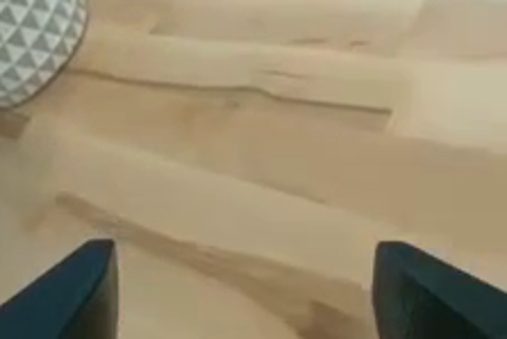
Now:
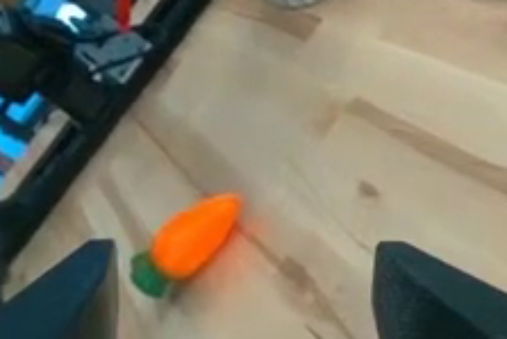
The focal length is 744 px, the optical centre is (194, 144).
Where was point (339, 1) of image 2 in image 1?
[45, 98]
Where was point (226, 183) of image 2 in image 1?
out of view
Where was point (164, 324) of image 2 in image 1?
out of view
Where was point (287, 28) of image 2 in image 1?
out of view
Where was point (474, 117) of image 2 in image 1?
[163, 199]
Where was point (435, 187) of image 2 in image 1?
[134, 271]
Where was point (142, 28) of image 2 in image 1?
out of view
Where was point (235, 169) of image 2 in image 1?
out of view
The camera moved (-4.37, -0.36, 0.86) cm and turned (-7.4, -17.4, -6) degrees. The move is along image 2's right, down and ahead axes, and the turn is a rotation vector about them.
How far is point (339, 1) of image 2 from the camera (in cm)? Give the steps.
In image 1: (45, 98)
Lens distortion: small
Corrected for the turn = (45, 98) rotated by (7.4, 17.4, 6) degrees = (283, -3)
Shift in x = 283 - 339 = -56 px
Pixels from centre = 283 - 194 = 89 px
Depth = (focal length * move right - pixels from centre * move ahead) / shift = (744 * (-4.37) - 89 * 0.86) / (-56) = (-3251.28 - 76.54) / (-56) = -3327.82 / (-56) = 59.4 cm
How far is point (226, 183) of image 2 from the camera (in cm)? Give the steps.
In image 1: out of view, so can't triangulate
Estimated depth ≈ 56.4 cm
